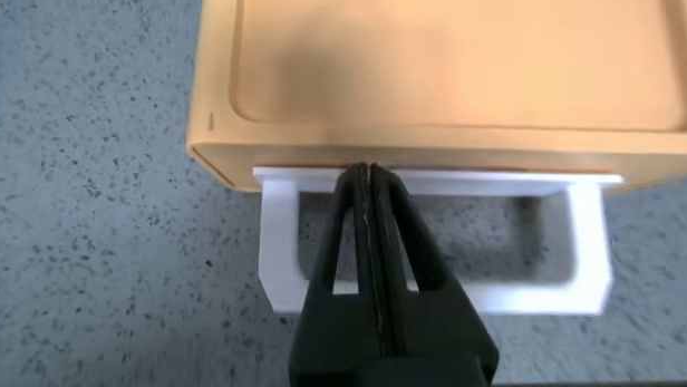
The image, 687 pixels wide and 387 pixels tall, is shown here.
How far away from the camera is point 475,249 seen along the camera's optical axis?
0.191m

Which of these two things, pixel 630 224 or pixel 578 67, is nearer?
pixel 578 67

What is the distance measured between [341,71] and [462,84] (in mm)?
44

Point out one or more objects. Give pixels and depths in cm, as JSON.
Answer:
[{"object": "white loop handle", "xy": [523, 298], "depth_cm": 14.6}]

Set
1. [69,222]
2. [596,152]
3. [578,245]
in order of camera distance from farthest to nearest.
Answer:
[69,222], [578,245], [596,152]

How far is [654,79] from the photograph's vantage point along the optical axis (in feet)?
0.445

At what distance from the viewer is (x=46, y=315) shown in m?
0.172

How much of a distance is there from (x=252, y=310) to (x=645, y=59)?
0.649ft

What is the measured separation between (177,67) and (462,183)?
0.170 meters

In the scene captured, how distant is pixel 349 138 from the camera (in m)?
0.118

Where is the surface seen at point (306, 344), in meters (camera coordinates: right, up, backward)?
(-0.008, -0.031, -0.075)

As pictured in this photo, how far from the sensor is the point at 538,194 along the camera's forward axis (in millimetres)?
165

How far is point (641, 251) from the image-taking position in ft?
0.643

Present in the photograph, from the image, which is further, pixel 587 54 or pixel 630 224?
pixel 630 224

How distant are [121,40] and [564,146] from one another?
9.24 inches

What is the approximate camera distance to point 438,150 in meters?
0.122

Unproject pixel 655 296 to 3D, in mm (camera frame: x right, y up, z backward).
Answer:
(165, -54, -191)

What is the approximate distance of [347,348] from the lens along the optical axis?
7.4 centimetres
